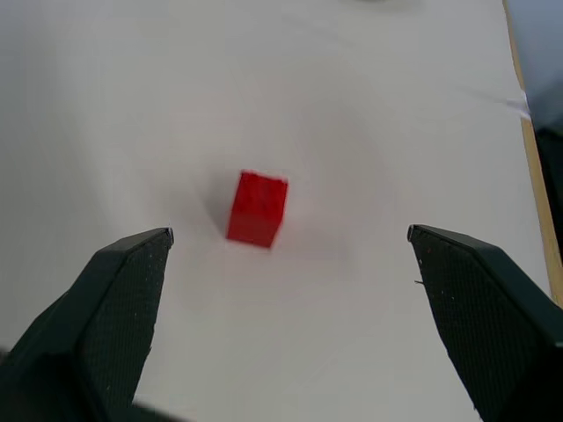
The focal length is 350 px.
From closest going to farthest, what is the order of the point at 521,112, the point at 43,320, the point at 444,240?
1. the point at 43,320
2. the point at 444,240
3. the point at 521,112

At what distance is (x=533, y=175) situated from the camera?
1.119ft

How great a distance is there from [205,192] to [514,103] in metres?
0.381

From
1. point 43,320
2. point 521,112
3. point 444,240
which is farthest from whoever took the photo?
point 521,112

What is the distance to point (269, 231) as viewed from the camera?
21.4 cm

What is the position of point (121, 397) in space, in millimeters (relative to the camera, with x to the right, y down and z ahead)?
(-30, 37, 67)

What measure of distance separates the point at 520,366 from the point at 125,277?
76mm

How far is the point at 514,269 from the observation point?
0.069m

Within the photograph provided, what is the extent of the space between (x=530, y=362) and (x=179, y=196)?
0.720 ft

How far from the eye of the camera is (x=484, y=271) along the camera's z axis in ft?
0.227

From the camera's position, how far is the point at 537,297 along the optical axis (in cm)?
6.3

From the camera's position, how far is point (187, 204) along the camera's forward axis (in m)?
0.240

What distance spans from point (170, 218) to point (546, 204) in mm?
336

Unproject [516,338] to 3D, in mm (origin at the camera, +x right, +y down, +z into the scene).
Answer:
(42, 23, 61)

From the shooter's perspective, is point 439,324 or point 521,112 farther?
point 521,112

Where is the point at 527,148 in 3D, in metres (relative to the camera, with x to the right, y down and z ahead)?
(0.265, -0.066, 0.363)

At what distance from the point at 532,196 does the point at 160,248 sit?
0.356 meters

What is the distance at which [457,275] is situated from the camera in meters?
0.078

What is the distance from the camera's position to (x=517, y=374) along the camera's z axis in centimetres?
6.1

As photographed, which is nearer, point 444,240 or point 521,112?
point 444,240

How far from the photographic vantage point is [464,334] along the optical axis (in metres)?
0.075

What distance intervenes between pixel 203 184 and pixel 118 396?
0.196 metres
